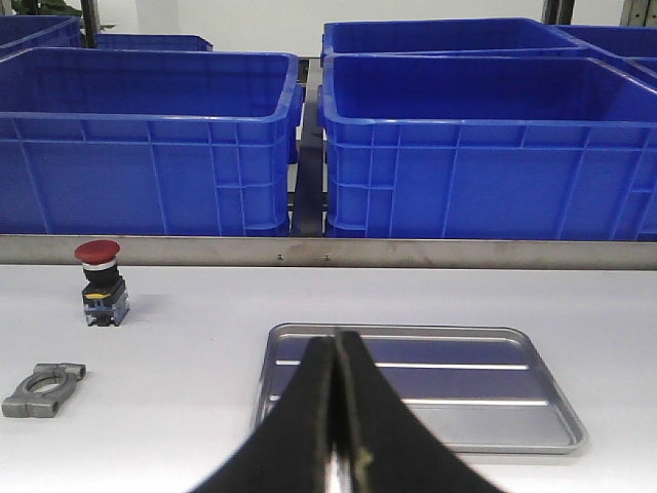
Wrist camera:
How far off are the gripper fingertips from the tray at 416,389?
31.1 centimeters
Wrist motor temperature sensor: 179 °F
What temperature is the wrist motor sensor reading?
179 °F
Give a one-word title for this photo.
Workbench
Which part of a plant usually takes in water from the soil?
The roots
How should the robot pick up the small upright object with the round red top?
Gently, by its sides
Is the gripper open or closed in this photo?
The gripper looks closed, with its dark fingers together.
